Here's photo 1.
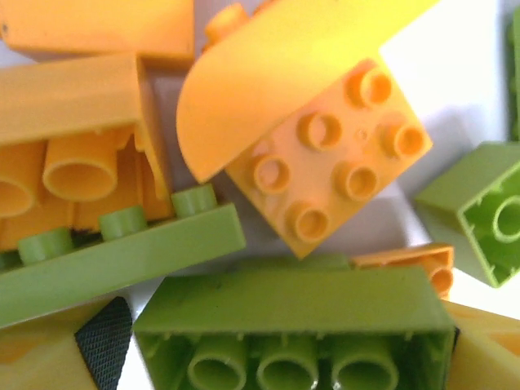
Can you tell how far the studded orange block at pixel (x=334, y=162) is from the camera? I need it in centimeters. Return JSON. {"estimate_cm": 8.1}
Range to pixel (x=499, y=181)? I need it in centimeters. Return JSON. {"estimate_cm": 8.8}
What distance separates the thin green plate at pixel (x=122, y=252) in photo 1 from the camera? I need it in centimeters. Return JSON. {"estimate_cm": 6.3}
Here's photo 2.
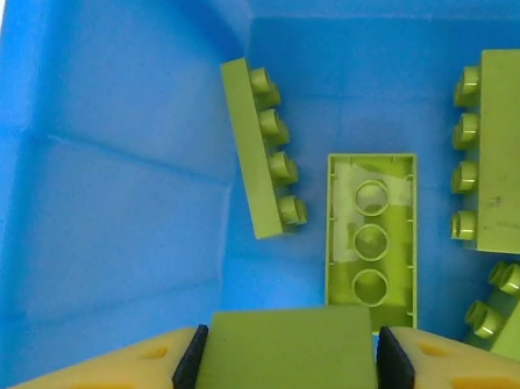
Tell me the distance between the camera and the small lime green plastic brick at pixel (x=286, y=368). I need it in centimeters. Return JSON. {"estimate_cm": 7.9}
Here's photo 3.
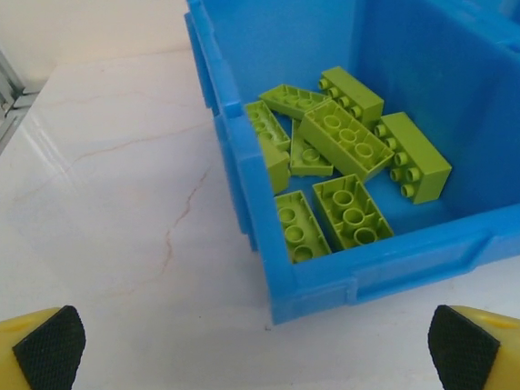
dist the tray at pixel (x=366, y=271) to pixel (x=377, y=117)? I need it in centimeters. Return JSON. {"estimate_cm": 15.4}
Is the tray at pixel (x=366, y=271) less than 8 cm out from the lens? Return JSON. {"estimate": false}
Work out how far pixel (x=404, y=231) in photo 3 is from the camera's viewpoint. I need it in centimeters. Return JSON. {"estimate_cm": 24.0}
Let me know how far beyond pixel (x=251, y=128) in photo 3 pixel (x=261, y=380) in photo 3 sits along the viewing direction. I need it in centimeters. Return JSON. {"estimate_cm": 3.7}
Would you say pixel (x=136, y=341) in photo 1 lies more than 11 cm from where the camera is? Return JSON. {"estimate": false}
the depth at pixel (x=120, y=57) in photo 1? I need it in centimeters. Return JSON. {"estimate_cm": 6.5}
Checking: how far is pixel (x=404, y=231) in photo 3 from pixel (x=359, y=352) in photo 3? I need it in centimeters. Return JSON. {"estimate_cm": 8.7}
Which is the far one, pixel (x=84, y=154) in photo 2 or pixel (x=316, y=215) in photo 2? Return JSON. {"estimate": "pixel (x=316, y=215) in photo 2"}
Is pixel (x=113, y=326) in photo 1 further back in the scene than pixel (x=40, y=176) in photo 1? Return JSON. {"estimate": true}
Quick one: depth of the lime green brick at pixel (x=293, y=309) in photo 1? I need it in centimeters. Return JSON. {"estimate_cm": 6.7}
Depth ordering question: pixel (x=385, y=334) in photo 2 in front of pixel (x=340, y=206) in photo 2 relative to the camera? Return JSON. {"estimate": true}
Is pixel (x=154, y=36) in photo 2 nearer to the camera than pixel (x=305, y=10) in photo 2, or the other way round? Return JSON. {"estimate": "pixel (x=154, y=36) in photo 2"}
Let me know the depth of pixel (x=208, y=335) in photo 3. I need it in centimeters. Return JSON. {"estimate_cm": 20.9}
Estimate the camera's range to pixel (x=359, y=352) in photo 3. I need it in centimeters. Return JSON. {"estimate_cm": 19.6}
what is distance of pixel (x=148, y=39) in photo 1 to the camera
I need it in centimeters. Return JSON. {"estimate_cm": 7.0}
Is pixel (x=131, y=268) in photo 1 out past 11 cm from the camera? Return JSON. {"estimate": false}
